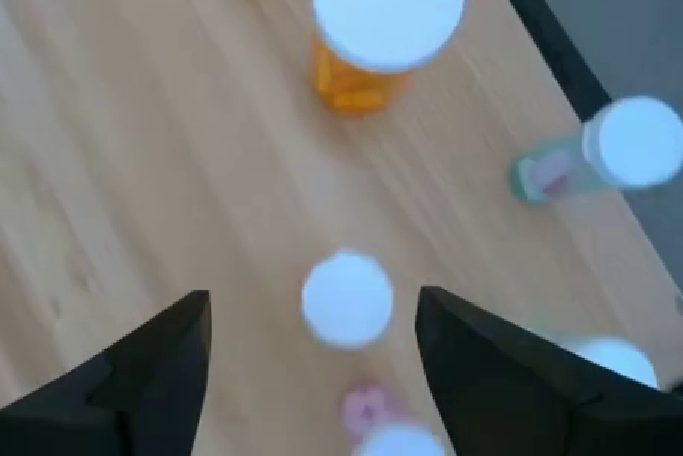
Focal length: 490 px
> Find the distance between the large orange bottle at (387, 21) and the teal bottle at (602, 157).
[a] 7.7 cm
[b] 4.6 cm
[a]
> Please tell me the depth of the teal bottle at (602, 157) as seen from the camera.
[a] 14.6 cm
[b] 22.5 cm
[a]
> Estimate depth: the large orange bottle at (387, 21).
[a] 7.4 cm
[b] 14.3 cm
[b]
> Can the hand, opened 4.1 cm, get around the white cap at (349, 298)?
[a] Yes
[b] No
[a]
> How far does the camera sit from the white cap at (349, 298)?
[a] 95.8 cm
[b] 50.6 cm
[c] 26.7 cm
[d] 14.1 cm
[d]
